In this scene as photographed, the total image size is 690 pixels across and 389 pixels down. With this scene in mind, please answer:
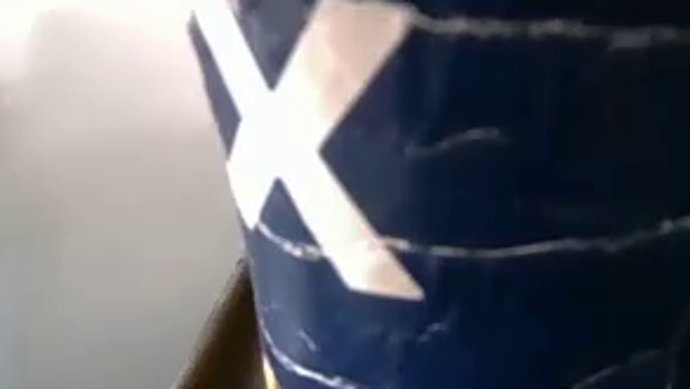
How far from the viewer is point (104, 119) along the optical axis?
1.085ft

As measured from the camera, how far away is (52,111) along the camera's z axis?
1.112 feet

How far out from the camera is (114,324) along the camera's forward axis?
0.819 ft

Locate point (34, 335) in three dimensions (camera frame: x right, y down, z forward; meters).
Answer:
(-0.099, 0.046, 0.250)

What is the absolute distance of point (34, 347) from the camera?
0.247 meters

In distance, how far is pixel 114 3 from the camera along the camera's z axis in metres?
0.408

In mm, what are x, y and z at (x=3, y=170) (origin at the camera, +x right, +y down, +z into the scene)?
(-133, -9, 312)

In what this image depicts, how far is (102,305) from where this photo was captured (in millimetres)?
256

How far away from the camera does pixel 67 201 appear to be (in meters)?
0.294

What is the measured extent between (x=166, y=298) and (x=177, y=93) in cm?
11.6

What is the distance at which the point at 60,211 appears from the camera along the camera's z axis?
290mm

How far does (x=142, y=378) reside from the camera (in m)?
0.233

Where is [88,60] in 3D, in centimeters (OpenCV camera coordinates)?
(-11.7, -6.1, 36.8)
